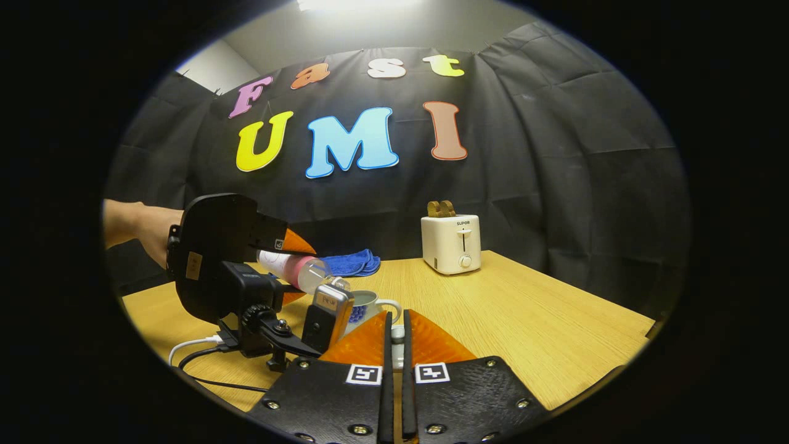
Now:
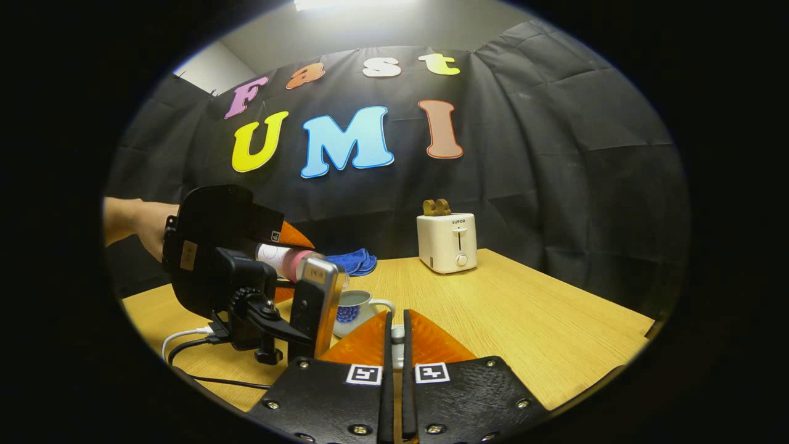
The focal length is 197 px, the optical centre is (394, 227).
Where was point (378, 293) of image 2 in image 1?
[383, 294]
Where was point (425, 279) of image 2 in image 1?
[429, 280]
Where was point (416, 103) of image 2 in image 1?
[421, 105]
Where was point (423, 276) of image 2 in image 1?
[427, 277]
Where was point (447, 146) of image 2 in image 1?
[452, 148]
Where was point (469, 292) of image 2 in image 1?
[473, 293]
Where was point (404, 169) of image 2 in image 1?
[408, 170]
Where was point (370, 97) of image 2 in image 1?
[375, 97]
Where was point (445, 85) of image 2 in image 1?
[450, 86]
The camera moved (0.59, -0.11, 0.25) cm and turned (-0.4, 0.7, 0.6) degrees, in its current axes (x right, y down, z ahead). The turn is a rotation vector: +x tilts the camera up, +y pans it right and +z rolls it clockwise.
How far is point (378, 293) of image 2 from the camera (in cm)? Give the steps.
In image 1: (383, 294)
Lens distortion: too large to triangulate
Estimated depth ≈ 40.4 cm
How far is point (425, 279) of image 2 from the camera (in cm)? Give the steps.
In image 1: (429, 280)
Lens distortion: too large to triangulate
Estimated depth ≈ 46.3 cm
